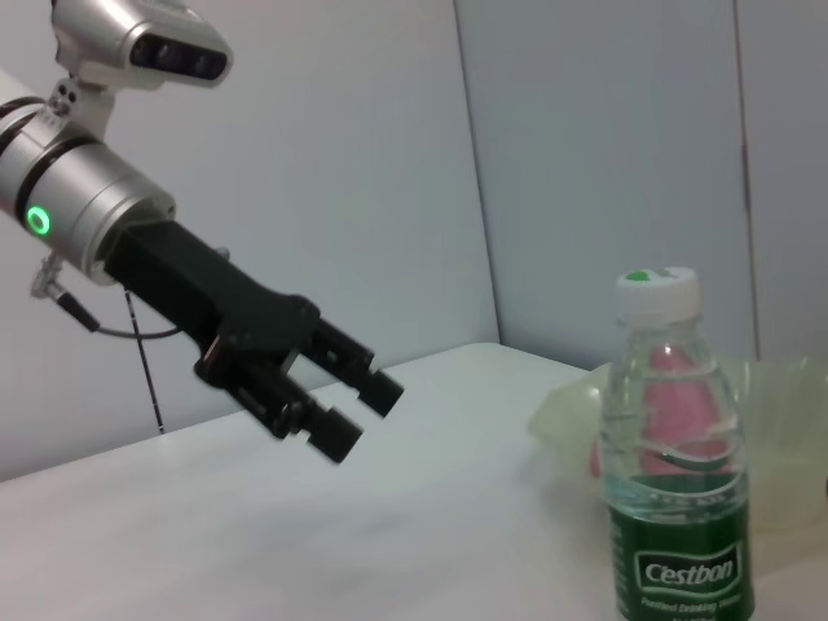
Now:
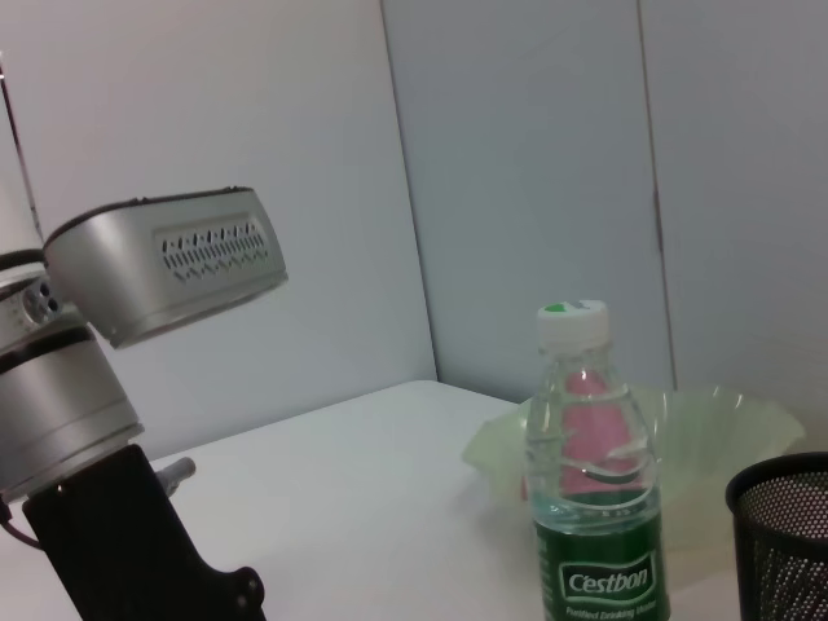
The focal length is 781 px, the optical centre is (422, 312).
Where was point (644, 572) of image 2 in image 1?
[729, 564]
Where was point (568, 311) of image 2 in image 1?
[652, 280]
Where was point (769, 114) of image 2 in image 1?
out of view
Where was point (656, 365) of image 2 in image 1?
[738, 332]
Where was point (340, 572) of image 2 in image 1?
[401, 542]
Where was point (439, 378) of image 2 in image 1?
[501, 340]
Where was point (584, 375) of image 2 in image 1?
[668, 350]
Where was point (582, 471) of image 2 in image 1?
[664, 455]
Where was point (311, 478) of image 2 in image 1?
[372, 442]
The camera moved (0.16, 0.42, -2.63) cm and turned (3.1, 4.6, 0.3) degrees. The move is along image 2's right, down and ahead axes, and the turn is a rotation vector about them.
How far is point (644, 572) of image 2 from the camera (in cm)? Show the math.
Same point in image 1: (729, 564)
Lens distortion: small
Corrected for the turn = (729, 564) rotated by (-3.1, -4.6, -0.3) degrees = (665, 602)
Shift in y = 602 - 572 = 30 px
Pixels from centre = 602 - 312 = 290 px
Depth = (focal length · move down - pixels from centre · move ahead) / shift = (781 · 0.42 - 290 · (-2.63)) / 30 = (328.02 - (-762.7)) / 30 = 1090.72 / 30 = 36.4 cm
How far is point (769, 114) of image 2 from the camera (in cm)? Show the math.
Same point in image 1: out of view, so can't triangulate
Depth ≈ 52.2 cm
